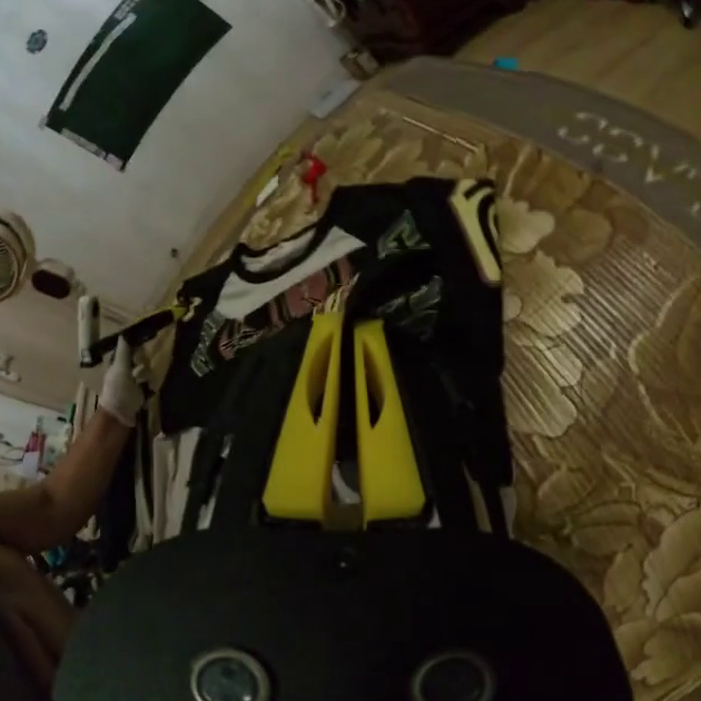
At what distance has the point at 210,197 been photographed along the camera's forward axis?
2059 mm

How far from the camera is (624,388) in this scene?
15.6 centimetres

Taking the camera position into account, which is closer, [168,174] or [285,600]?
[285,600]

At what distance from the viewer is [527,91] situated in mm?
259

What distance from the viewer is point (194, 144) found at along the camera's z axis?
1.71m

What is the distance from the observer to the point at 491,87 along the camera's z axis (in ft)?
0.96

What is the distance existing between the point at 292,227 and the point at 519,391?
39.3 cm

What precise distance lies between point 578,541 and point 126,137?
261.1cm

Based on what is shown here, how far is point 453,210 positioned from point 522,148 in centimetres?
10.9

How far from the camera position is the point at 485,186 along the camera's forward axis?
0.805 feet

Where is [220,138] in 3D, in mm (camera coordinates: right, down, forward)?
(-925, -1471, 1759)

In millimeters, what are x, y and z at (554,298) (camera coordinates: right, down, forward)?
(153, -36, 201)

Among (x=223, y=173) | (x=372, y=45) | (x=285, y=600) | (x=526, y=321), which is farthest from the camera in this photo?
(x=223, y=173)

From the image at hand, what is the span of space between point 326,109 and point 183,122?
0.99 metres

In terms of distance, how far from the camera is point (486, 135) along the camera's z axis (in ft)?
0.88

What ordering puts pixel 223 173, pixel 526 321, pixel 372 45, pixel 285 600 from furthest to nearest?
pixel 223 173, pixel 372 45, pixel 526 321, pixel 285 600

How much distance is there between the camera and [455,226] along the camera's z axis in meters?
0.25

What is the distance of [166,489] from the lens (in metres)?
0.48

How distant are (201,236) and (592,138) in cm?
262.2

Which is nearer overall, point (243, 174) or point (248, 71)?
point (248, 71)

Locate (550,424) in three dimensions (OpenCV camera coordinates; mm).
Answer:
(136, 53, 185)

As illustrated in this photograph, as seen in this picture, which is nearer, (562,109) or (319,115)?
(562,109)

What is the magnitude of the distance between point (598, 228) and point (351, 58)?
2.19m
